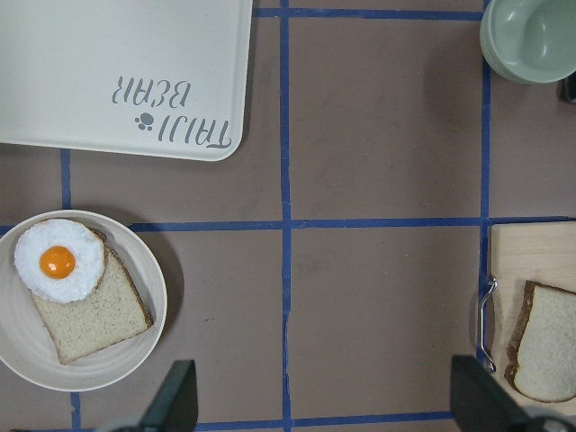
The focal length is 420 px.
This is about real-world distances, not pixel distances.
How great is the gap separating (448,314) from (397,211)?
0.457ft

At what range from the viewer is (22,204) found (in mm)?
460

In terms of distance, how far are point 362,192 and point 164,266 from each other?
0.793 ft

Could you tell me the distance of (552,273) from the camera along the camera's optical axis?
495 mm

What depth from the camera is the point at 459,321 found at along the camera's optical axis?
1.648ft

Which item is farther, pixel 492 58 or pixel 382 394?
pixel 382 394

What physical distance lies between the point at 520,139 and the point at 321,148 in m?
0.236

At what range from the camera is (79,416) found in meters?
0.481

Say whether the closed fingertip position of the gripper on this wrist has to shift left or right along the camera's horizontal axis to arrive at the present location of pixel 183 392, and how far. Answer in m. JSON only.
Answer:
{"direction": "left", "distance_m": 0.044}

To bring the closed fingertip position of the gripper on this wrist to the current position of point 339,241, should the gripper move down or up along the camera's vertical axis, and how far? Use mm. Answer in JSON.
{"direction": "up", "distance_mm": 28}

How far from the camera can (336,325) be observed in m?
0.492

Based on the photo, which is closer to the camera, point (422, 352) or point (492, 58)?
point (492, 58)

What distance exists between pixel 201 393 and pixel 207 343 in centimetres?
6.1

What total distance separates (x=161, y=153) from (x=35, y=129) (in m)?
0.137

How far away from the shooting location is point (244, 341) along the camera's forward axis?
486mm

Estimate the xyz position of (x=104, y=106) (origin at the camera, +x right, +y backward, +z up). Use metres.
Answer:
(-0.201, -0.456, 0.119)

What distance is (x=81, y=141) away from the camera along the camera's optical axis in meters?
0.457

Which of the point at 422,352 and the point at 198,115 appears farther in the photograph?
the point at 422,352

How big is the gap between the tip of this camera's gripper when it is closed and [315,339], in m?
0.343

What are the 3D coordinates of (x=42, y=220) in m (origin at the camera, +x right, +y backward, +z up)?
(-0.261, -0.442, -0.004)

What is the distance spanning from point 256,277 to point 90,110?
0.260 metres

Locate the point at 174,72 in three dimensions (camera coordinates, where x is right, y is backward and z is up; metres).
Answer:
(-0.127, -0.458, 0.157)

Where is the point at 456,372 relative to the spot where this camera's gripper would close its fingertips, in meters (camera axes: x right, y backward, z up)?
(0.044, 0.021, 0.006)

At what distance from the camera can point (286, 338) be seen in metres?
0.489

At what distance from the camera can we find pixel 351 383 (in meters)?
0.498
